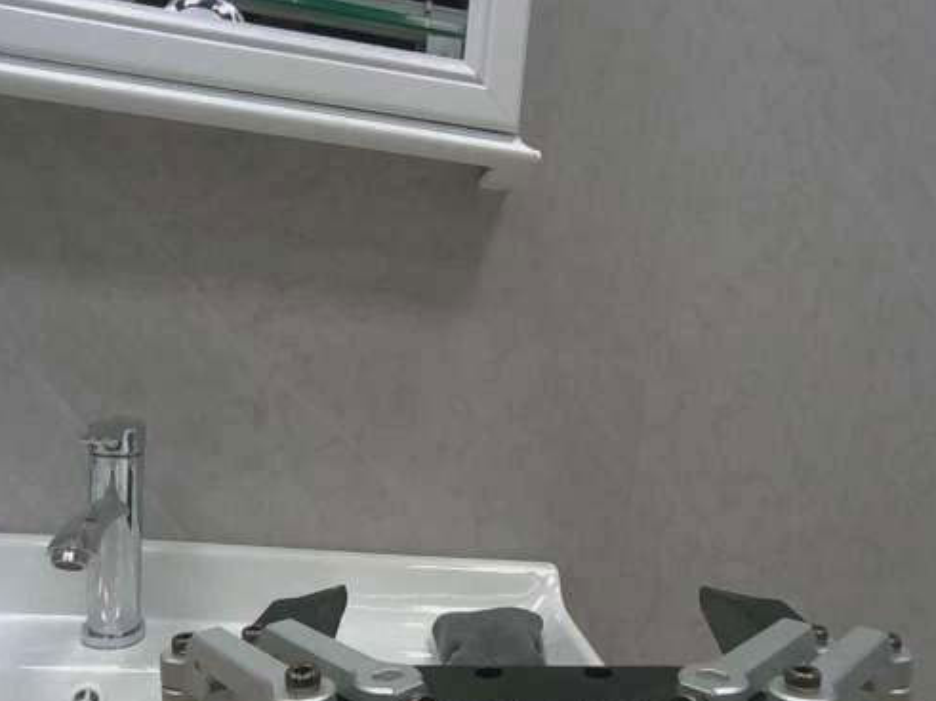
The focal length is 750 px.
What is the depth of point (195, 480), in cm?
70.5
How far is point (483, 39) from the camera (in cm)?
59.2
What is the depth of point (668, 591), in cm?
81.1
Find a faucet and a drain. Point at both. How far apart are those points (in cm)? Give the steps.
Faucet: pixel (98, 543), depth ≈ 53.9 cm
Drain: pixel (84, 700), depth ≈ 58.7 cm
Offset in the image plane ≈ 13.6 cm
Depth offset = 58.7 - 53.9 = 4.8 cm
Total distance = sqrt(offset in the image plane^2 + depth offset^2) = sqrt(13.6^2 + 4.8^2) = 14.4 cm
